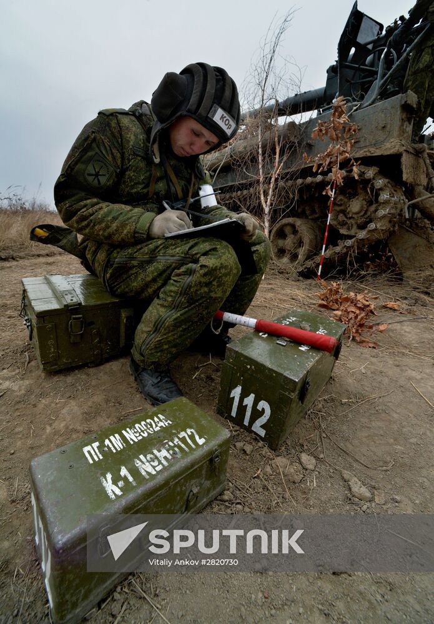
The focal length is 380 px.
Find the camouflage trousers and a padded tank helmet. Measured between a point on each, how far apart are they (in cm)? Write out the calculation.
Camouflage trousers: pixel (181, 289), depth: about 125.2 cm
Padded tank helmet: pixel (198, 100), depth: about 123.6 cm
Offset across the image: about 61.2 cm
Depth offset = 125.2 - 123.6 = 1.6 cm
Straight-line distance = sqrt(offset across the image^2 + depth offset^2) = sqrt(61.2^2 + 1.6^2) = 61.2 cm
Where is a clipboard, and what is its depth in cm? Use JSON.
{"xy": [225, 234], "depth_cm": 135.0}
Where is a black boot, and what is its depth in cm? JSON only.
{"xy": [155, 384], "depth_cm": 132.1}
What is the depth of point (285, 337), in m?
1.31
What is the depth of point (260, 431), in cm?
120.0
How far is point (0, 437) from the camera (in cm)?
114.0
